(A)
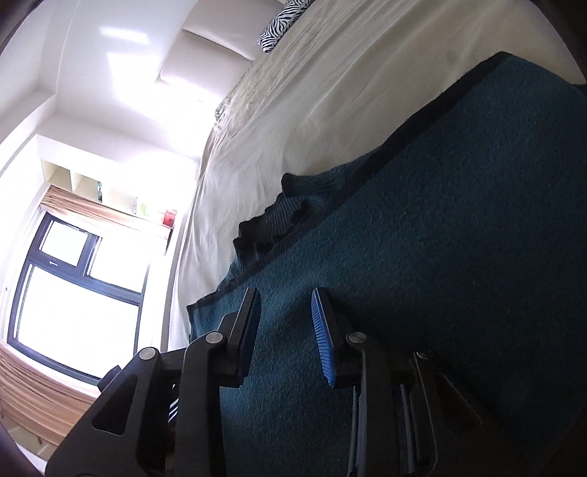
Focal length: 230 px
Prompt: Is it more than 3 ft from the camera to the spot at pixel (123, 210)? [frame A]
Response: Yep.

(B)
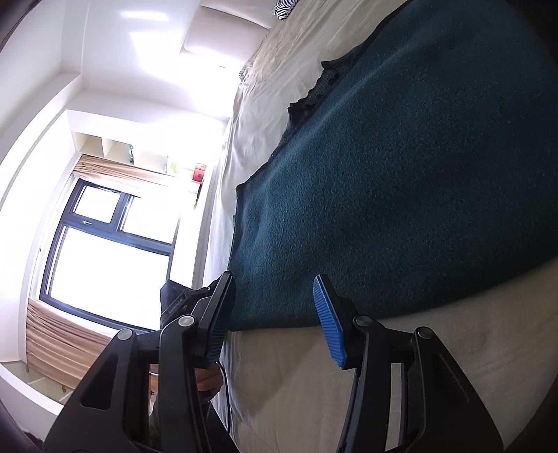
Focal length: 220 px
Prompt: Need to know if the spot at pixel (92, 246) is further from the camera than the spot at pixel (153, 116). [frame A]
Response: Yep.

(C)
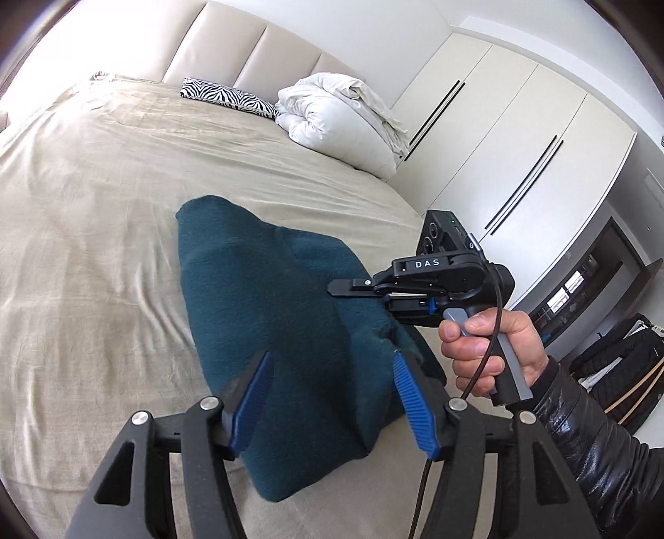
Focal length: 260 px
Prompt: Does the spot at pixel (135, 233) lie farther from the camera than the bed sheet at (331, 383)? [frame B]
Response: Yep.

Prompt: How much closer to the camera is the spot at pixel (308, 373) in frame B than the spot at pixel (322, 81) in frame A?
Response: 0.1 ft.

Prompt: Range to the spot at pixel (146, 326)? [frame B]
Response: 5.9 ft.

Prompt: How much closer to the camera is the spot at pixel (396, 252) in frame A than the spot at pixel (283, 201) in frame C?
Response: 1.2 ft.

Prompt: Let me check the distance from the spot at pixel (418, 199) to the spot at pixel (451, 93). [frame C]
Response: 3.3 ft.

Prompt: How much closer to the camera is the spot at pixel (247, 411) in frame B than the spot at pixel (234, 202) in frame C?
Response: 0.5 ft.

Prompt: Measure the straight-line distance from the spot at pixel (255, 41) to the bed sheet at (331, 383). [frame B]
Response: 5.5 ft.

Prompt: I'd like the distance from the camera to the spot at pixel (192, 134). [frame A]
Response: 5.6 ft.

